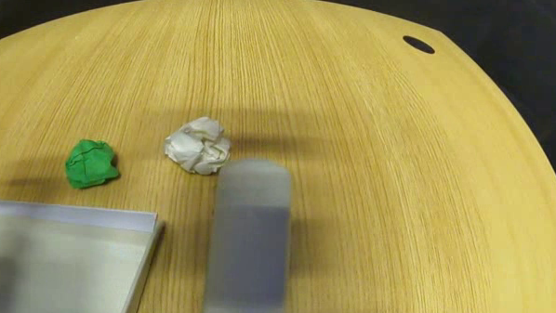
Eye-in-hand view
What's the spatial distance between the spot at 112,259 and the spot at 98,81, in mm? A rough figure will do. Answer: 194mm
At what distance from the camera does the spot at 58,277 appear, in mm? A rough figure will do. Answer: 126mm
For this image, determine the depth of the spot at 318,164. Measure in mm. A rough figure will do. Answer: 202mm
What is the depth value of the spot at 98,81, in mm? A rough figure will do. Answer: 237mm
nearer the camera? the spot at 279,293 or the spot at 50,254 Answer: The spot at 279,293
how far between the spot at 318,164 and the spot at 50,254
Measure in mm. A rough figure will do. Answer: 188mm
